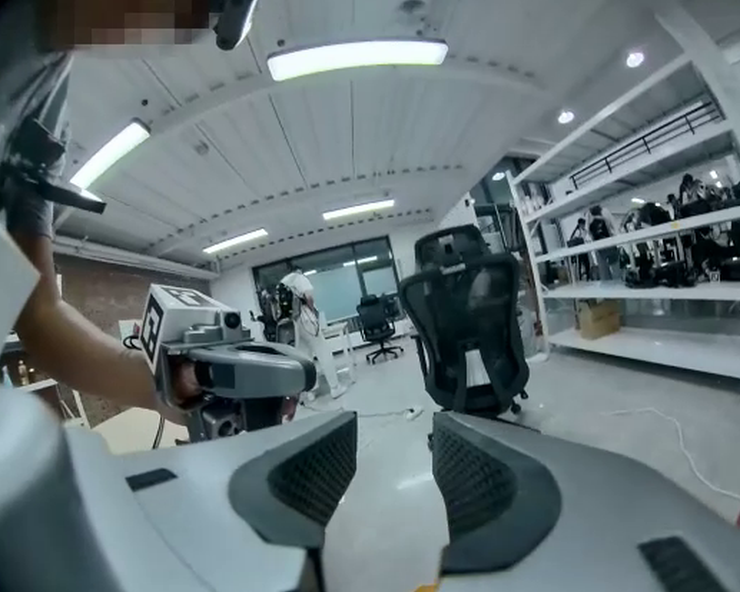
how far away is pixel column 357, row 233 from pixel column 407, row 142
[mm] approx. 2614 millimetres
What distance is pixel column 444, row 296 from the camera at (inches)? approx. 34.2 inches
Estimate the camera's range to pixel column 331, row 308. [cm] approx. 495.6 centimetres
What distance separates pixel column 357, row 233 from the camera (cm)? approx. 499.5 centimetres
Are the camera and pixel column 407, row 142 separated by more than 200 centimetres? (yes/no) yes
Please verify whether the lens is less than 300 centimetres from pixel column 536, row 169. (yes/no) yes
